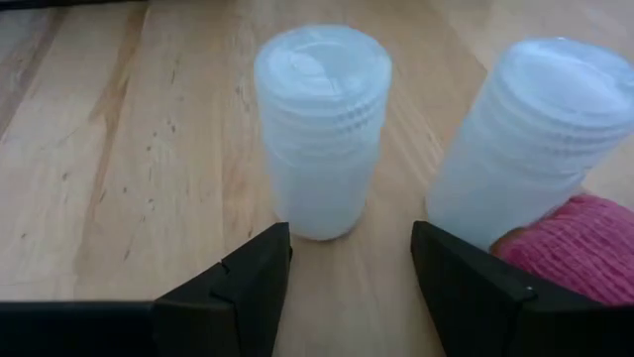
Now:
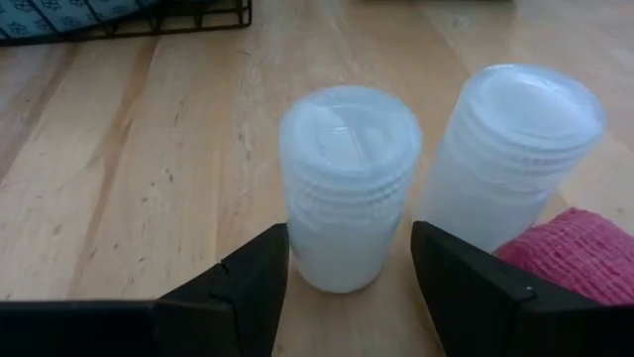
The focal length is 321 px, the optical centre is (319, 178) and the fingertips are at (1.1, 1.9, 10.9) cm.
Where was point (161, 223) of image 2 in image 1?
[167, 168]
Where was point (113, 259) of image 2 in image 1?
[123, 201]
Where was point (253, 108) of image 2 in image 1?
[248, 65]
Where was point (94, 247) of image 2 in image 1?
[104, 190]
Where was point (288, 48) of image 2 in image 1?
[280, 10]
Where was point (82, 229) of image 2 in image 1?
[90, 175]
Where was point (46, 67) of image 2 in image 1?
[33, 31]
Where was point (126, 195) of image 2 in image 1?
[130, 144]
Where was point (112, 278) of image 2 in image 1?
[124, 217]
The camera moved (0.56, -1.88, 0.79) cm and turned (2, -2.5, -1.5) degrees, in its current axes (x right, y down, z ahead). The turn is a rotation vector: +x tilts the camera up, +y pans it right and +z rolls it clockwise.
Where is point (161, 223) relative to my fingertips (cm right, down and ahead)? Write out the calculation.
Match in image 1: (167, 168)
Lens distortion: small
Corrected for the turn = (167, 168) rotated by (-2, 2.5, 1.5) degrees = (184, 176)
Shift in y = 176 − 223 = -47 px
Pixels from centre = 176 − 178 = -2 px
Depth = (focal length × move down − pixels from centre × move ahead) / shift = (321 × (-1.88) − (-2) × 0.79) / (-47) = (-603.48 − (-1.58)) / (-47) = -601.9 / (-47) = 12.8 cm
Right of the camera = (x − centre x) × depth / focal length = (161 − 319) × 12.8 / 321 = -6.3 cm
Down from the camera = (y − centre y) × depth / focal length = (223 − 178) × 12.8 / 321 = 1.8 cm
From the fingertips = (right, down, depth) − fingertips = (-6.3, 1.8, 12.8) − (1.1, 1.9, 10.9) = (-7.4, -0.1, 1.9) cm
Between the fingers? no
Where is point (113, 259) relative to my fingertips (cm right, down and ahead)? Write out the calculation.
Match in image 1: (123, 201)
Lens distortion: small
Corrected for the turn = (123, 201) rotated by (-2, 2.5, 1.5) degrees = (141, 207)
Shift in y = 207 − 259 = -52 px
Pixels from centre = 207 − 178 = 29 px
Depth = (focal length × move down − pixels from centre × move ahead) / shift = (321 × (-1.88) − 29 × 0.79) / (-52) = (-603.48 − 22.91) / (-52) = -626.39 / (-52) = 12.0 cm
Right of the camera = (x − centre x) × depth / focal length = (113 − 319) × 12.0 / 321 = -7.7 cm
Down from the camera = (y − centre y) × depth / focal length = (259 − 178) × 12.0 / 321 = 3.0 cm
From the fingertips = (right, down, depth) − fingertips = (-7.7, 3.0, 12.0) − (1.1, 1.9, 10.9) = (-8.8, 1.1, 1.1) cm
Between the fingers? no
